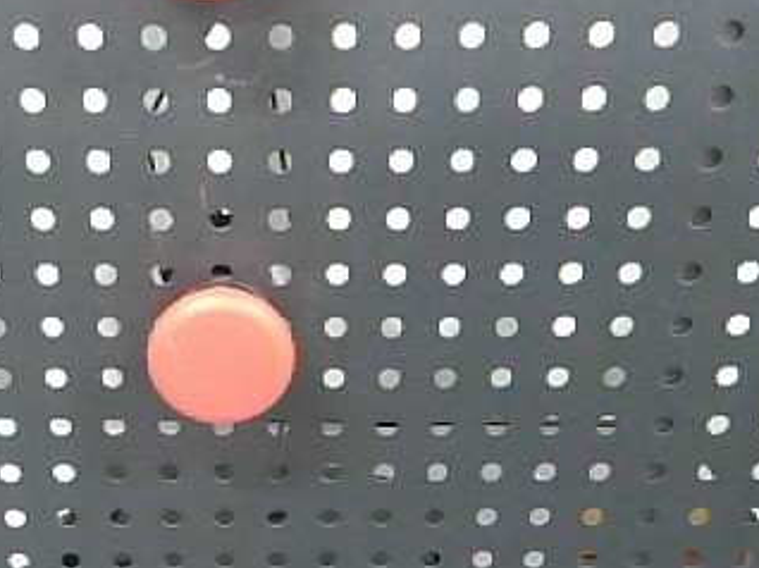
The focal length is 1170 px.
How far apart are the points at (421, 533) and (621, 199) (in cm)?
11.4
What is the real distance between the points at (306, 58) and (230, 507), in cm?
13.3
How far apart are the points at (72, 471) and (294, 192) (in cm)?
10.6
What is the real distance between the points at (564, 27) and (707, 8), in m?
0.035
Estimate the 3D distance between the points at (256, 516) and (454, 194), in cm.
11.3
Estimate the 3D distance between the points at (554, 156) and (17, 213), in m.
0.141
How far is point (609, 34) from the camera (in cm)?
29.3
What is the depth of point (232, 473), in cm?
34.8
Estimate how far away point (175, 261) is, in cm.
31.8
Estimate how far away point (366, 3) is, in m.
0.289
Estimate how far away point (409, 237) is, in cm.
31.4
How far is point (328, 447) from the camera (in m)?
0.343
